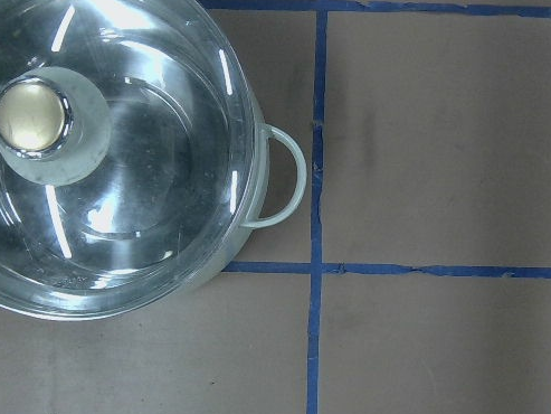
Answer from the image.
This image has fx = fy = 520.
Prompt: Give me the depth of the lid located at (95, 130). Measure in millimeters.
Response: Somewhere near 304 millimeters.

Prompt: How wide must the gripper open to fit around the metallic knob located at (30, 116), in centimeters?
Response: 4.1 centimeters wide.

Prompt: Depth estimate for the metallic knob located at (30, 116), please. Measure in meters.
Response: That's 0.279 meters.

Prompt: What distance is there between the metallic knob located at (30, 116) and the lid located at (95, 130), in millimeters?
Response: About 36 millimeters, straight-line.

